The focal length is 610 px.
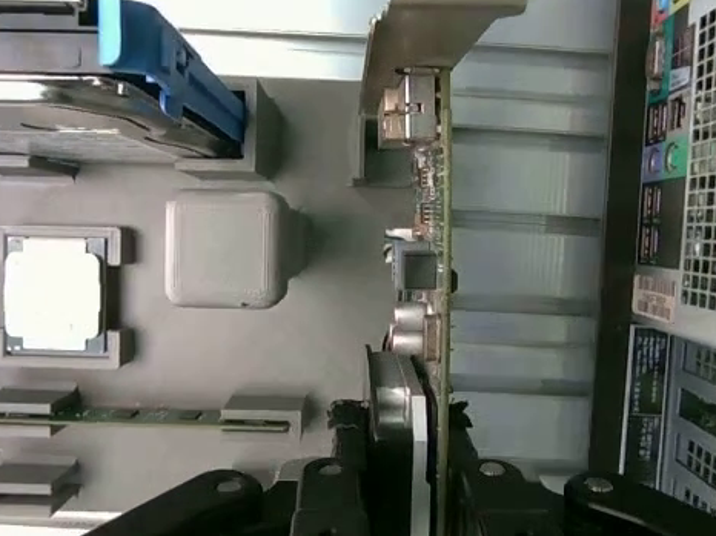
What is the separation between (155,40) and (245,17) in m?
0.16

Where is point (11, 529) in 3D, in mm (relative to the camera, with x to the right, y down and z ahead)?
(-171, 129, 303)

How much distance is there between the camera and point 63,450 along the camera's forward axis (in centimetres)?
29.1

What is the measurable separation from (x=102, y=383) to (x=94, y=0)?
0.20 meters

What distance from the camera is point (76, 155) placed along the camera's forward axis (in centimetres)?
24.8

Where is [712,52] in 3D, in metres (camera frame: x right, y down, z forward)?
(0.132, -0.080, 0.218)

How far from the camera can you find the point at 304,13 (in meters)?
0.28

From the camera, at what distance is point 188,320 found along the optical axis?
11.27 inches

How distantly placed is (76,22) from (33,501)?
0.22m

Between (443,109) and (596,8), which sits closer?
(443,109)

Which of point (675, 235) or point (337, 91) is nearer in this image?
point (675, 235)

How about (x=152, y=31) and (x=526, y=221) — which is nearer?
(x=152, y=31)

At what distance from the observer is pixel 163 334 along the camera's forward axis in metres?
0.29

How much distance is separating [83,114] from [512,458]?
24.0 centimetres

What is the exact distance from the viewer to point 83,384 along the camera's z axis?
0.943 ft

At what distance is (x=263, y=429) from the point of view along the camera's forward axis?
265 mm

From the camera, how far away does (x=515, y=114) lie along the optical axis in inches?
11.11

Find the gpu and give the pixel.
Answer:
(429, 238)
